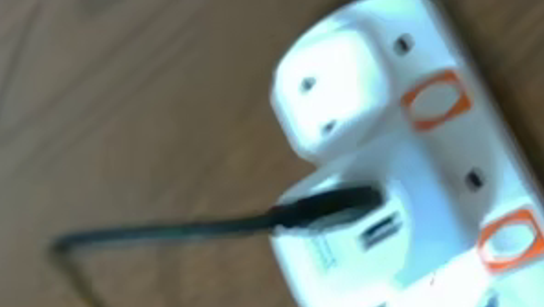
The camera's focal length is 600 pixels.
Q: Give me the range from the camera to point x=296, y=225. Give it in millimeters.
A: About 174 mm
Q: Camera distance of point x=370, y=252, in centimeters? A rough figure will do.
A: About 18 cm
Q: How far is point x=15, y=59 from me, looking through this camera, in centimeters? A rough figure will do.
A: About 41 cm
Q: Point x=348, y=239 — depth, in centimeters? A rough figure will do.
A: About 19 cm
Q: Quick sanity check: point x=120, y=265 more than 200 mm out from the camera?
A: Yes
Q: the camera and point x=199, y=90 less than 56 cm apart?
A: Yes
